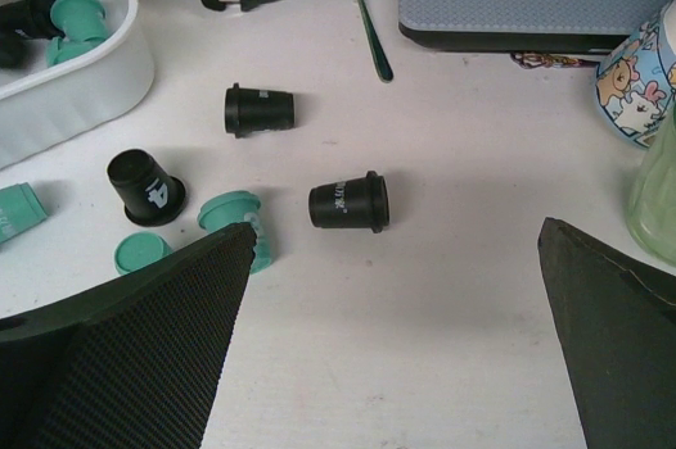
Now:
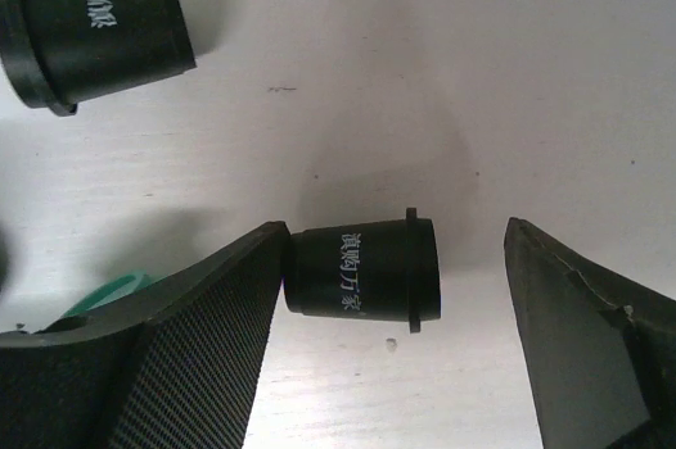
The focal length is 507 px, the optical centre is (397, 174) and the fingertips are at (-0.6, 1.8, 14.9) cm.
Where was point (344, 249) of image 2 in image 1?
[338, 189]
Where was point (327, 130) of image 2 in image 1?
[347, 160]
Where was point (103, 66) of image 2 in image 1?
[259, 115]
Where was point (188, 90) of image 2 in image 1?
[288, 139]
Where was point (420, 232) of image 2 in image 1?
[376, 182]
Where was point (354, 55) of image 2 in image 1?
[366, 132]
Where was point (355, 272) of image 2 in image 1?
[342, 196]
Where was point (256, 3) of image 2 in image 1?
[324, 111]
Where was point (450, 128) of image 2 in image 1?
[410, 163]
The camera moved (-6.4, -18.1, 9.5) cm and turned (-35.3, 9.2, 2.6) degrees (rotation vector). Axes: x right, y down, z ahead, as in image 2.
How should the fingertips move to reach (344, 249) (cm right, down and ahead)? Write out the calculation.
In image 1: (338, 189)
Lens distortion: small
Corrected for the turn = (338, 189) rotated by (35.3, -9.2, -2.6) degrees = (222, -164)
Shift in y = -164 - 249 = -413 px
Pixels from centre = -164 - 174 = -338 px
Depth = (focal length * move down - pixels from centre * move ahead) / shift = (507 * (-18.1) - (-338) * 9.5) / (-413) = (-9176.7 - (-3211)) / (-413) = -5965.7 / (-413) = 14.4 cm
Right of the camera = (x - centre x) * depth / focal length = (344 - 397) * 14.4 / 507 = -1.5 cm
Down from the camera = (y - centre y) * depth / focal length = (249 - 174) * 14.4 / 507 = 2.1 cm
From the fingertips = (right, down, depth) - fingertips = (-1.5, 2.1, 14.4) - (-0.6, 1.8, 14.9) = (-0.9, 0.3, -0.5) cm
Would the fingertips close on that exact spot? yes
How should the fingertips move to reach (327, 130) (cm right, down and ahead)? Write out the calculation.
In image 1: (347, 160)
Lens distortion: small
Corrected for the turn = (347, 160) rotated by (35.3, -9.2, -2.6) degrees = (226, -209)
Shift in y = -209 - 130 = -339 px
Pixels from centre = -209 - 174 = -383 px
Depth = (focal length * move down - pixels from centre * move ahead) / shift = (507 * (-18.1) - (-383) * 9.5) / (-339) = (-9176.7 - (-3638.5)) / (-339) = -5538.2 / (-339) = 16.3 cm
Right of the camera = (x - centre x) * depth / focal length = (327 - 397) * 16.3 / 507 = -2.3 cm
Down from the camera = (y - centre y) * depth / focal length = (130 - 174) * 16.3 / 507 = -1.4 cm
From the fingertips = (right, down, depth) - fingertips = (-2.3, -1.4, 16.3) - (-0.6, 1.8, 14.9) = (-1.7, -3.2, 1.4) cm
Would the fingertips close on that exact spot? no
